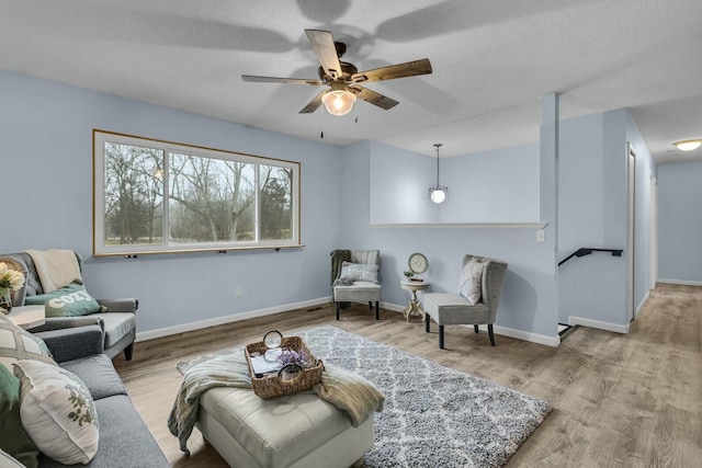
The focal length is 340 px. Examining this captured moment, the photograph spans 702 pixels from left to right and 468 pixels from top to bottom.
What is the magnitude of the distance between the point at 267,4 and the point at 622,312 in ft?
14.9

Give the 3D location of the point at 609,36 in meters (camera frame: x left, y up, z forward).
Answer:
(-1.76, 1.35, 2.29)

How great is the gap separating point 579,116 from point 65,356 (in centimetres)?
532

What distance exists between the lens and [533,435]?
1960 millimetres

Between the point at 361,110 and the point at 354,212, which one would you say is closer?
the point at 361,110

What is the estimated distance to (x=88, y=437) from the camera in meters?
1.13

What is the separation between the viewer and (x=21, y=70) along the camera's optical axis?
9.19 feet

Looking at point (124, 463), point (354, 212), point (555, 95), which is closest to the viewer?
point (124, 463)

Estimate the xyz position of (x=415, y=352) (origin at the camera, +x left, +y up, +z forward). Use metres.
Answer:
(-0.62, -1.14, 3.23)

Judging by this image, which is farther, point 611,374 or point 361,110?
point 361,110

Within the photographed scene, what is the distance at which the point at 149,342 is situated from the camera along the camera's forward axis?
348 cm

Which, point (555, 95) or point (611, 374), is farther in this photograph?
point (555, 95)

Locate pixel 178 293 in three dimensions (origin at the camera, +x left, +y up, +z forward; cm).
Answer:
(195, -67, 379)

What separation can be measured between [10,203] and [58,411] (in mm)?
2713

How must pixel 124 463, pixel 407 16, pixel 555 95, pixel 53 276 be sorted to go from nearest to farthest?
pixel 124 463, pixel 407 16, pixel 53 276, pixel 555 95

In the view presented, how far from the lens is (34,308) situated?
2057mm

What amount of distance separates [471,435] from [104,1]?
10.7ft

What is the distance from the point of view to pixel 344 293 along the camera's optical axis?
4371 mm

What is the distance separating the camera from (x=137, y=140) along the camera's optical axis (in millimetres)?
3488

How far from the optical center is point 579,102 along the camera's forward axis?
3.56 m

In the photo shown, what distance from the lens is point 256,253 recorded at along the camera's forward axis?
448 cm

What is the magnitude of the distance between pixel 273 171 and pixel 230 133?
765 mm

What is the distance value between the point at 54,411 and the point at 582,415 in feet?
8.95
